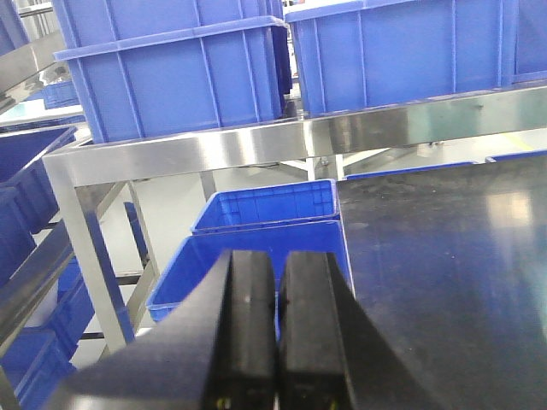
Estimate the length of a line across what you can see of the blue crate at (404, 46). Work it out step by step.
Actual size ≈ 32.3 cm
Edges: (297, 64), (516, 29)
Size in the image = sqrt((516 - 297)^2 + (64 - 29)^2) = 222 px
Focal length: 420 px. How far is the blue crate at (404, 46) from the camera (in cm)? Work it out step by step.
Distance = focal length * actual size / size in the image = 420 * 32.3 / 222 = 61.1 cm
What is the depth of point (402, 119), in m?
0.610
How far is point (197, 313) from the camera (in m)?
0.086
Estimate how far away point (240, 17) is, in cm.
63.1
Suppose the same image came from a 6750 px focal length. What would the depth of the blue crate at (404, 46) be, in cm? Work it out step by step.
Distance = focal length * actual size / size in the image = 6750 * 32.3 / 222 = 982.1 cm
